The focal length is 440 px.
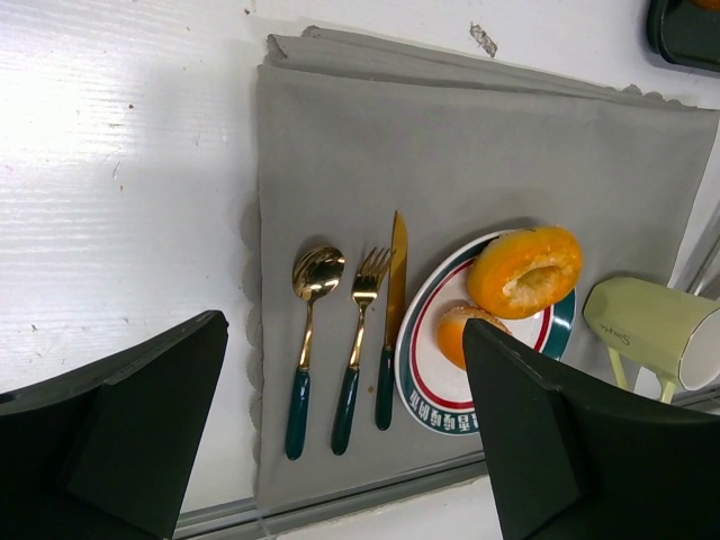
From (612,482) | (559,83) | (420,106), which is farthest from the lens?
(559,83)

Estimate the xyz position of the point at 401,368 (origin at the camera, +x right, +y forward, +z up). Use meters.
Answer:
(0.034, 0.368, -0.078)

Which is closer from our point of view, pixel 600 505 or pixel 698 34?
pixel 600 505

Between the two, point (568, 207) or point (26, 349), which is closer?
point (26, 349)

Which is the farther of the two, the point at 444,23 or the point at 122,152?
the point at 444,23

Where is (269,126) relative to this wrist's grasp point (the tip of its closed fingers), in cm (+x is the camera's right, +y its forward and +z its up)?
(-5.1, 12.8, 10.9)

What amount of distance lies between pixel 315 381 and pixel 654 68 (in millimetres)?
429

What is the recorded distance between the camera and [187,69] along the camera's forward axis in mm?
261

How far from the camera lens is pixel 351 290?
13.57 inches

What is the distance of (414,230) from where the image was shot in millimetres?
352

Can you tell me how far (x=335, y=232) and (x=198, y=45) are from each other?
14.5 centimetres

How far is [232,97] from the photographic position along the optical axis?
0.275 meters

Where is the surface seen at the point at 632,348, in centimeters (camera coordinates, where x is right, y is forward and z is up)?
(25.9, 41.6, -7.0)

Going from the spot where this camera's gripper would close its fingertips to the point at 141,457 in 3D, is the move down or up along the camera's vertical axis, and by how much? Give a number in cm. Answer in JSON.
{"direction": "down", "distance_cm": 2.3}

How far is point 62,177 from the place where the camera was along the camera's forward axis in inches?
9.89

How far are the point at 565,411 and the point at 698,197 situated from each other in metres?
0.567

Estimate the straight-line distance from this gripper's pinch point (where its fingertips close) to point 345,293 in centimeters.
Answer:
19.4

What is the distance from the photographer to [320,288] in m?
0.321

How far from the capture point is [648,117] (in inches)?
15.88

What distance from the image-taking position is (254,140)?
0.943ft

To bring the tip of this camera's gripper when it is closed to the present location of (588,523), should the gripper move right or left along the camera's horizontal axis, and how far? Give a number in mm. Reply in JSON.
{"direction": "right", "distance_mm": 44}

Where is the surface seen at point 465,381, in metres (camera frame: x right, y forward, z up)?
(0.101, 0.422, -0.103)

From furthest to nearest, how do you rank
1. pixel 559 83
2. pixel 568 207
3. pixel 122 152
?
pixel 568 207
pixel 559 83
pixel 122 152

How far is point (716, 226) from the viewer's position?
1.765 ft

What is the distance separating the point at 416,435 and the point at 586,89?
0.349 m

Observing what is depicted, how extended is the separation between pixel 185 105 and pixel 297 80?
7.0cm

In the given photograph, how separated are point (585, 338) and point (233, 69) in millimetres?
435
